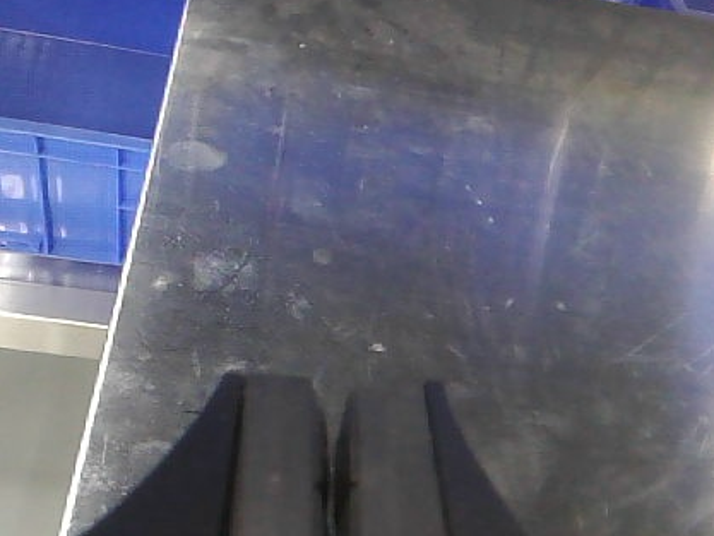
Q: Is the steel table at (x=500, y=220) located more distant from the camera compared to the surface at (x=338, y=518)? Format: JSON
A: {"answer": true}
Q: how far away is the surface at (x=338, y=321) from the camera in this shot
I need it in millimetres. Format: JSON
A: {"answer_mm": 300}
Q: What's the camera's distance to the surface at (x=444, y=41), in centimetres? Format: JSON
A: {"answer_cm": 42.1}
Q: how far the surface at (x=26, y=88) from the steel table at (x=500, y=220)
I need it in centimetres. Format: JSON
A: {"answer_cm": 63.8}
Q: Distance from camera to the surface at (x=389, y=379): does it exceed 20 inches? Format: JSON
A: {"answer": false}
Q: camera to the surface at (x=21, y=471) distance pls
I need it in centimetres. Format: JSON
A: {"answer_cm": 103.1}
